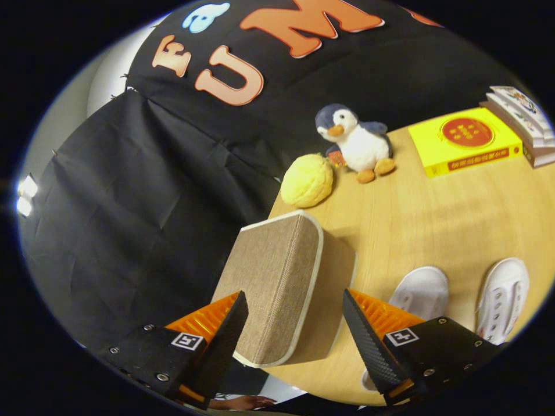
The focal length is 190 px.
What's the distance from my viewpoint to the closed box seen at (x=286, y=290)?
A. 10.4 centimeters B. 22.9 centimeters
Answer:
B. 22.9 centimeters
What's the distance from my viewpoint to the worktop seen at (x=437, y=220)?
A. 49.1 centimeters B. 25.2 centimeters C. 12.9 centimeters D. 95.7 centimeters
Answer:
B. 25.2 centimeters
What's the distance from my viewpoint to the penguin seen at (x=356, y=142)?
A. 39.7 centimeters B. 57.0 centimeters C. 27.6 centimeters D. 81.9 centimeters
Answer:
A. 39.7 centimeters
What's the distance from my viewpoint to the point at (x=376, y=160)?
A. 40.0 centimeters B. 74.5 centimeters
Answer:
A. 40.0 centimeters
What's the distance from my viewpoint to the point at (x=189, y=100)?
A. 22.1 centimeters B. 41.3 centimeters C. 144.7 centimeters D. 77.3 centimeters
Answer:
D. 77.3 centimeters
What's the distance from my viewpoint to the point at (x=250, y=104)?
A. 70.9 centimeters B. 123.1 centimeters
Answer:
A. 70.9 centimeters
